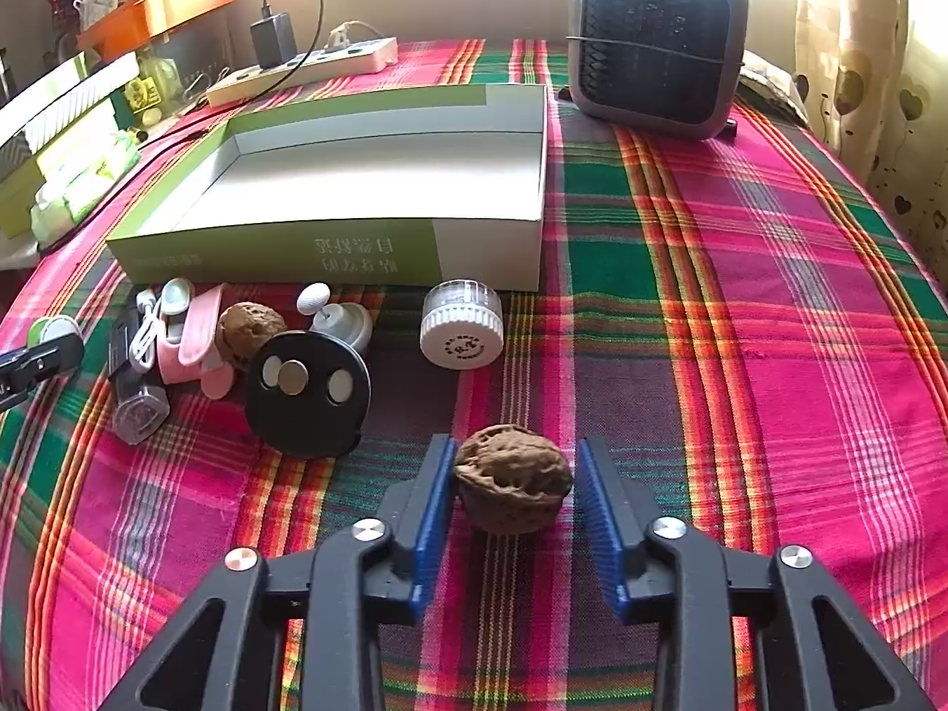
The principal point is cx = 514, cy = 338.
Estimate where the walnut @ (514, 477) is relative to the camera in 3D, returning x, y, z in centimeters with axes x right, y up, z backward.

(0.0, -3.4, -10.2)

